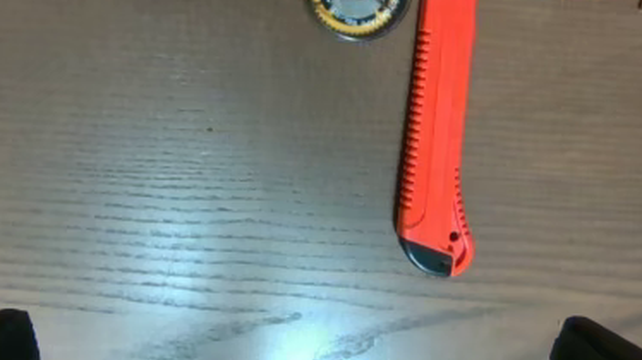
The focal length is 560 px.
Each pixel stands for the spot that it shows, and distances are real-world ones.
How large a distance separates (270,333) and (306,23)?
0.156 metres

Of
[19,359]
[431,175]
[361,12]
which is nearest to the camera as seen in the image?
[19,359]

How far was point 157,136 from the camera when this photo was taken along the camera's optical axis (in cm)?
25.3

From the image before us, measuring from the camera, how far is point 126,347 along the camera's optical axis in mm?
279

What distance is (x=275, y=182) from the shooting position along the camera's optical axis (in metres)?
0.268

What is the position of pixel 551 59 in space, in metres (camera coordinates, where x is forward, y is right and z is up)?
(0.274, 0.112, 0.059)

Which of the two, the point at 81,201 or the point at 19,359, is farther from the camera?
the point at 81,201

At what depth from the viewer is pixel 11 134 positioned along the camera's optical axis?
24.2 cm

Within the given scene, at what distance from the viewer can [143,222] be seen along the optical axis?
263mm

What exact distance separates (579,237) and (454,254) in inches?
3.05

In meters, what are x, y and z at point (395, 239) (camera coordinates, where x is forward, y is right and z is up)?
(0.287, 0.037, -0.030)

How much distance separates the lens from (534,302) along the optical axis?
1.018ft

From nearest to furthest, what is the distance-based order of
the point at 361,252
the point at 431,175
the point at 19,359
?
the point at 19,359, the point at 431,175, the point at 361,252

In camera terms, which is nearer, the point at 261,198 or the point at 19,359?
the point at 19,359

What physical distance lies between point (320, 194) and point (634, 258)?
0.584ft

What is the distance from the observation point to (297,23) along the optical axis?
0.250m

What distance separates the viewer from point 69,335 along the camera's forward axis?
0.272m

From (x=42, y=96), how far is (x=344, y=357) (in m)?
0.198

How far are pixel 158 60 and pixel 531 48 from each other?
0.176 meters

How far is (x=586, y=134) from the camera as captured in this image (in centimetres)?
28.8

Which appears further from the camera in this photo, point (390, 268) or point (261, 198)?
point (390, 268)

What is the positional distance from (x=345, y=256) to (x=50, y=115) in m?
0.155

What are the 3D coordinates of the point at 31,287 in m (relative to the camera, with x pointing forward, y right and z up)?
(0.263, -0.139, -0.051)
